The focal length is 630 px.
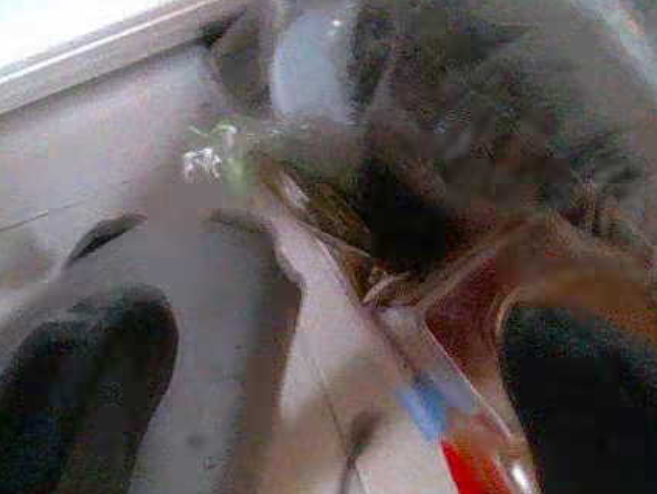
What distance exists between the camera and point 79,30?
0.518 m

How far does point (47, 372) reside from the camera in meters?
0.068

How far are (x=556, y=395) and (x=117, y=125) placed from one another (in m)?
0.531

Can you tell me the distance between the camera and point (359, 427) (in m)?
0.564

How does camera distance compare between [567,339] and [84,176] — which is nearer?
[567,339]

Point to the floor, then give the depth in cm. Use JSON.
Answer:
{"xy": [34, 190], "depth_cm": 55.3}

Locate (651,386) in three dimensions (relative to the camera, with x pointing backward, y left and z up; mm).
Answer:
(-71, -36, -16)

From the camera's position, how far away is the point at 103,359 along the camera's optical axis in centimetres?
7.3

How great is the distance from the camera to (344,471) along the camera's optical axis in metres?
0.558

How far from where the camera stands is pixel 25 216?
55.3cm

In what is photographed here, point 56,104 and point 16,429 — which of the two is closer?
point 16,429

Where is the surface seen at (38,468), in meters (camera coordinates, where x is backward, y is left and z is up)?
(-0.058, 0.028, -0.021)

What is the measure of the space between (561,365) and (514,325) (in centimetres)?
1.4

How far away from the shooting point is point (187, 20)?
538 mm

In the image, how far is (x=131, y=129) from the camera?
0.553 metres

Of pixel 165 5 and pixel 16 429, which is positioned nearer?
pixel 16 429

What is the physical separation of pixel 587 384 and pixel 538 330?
0.015 m

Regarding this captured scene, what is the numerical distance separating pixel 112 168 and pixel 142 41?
113mm
